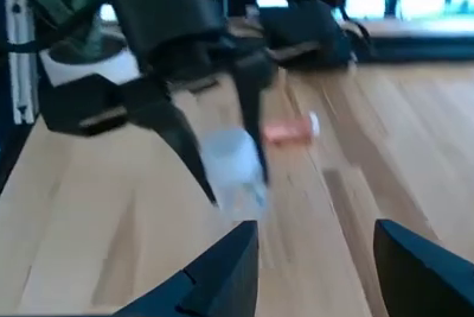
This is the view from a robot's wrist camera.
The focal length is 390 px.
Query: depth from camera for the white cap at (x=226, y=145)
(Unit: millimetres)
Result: 237mm
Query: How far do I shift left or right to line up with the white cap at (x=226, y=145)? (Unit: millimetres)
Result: left by 48mm
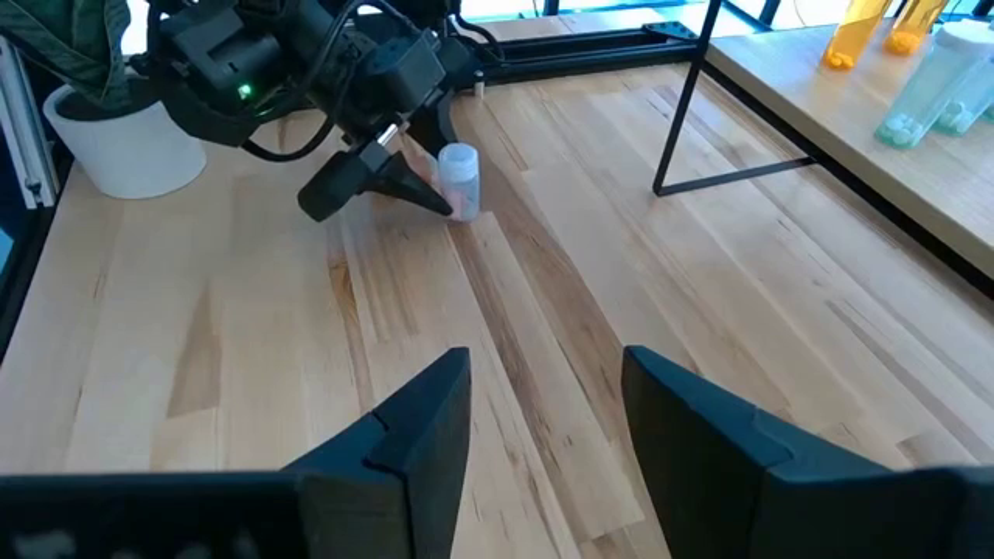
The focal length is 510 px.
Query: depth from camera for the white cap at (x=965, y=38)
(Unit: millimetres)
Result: 249mm
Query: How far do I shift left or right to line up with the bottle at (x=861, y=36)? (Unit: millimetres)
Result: right by 233mm
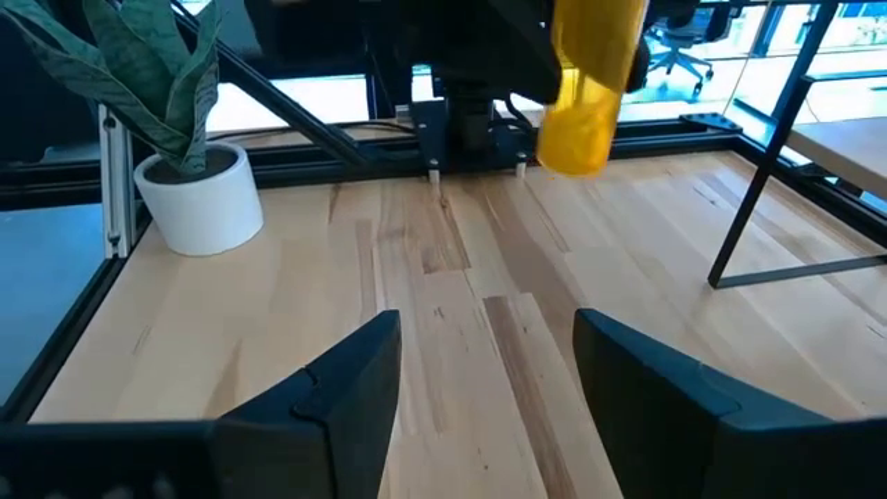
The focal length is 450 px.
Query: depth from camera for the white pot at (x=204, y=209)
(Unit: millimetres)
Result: 405mm
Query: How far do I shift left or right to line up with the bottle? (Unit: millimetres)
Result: right by 33mm
